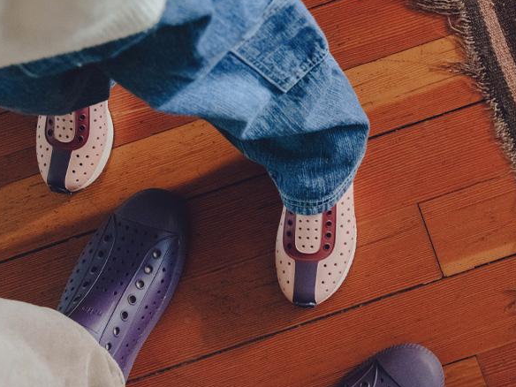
What's the camera's distance to the blue denim jeans at (213, 81)? Report lengths in cm. Tell me briefly.
Answer:
Looks like 50.4 cm.
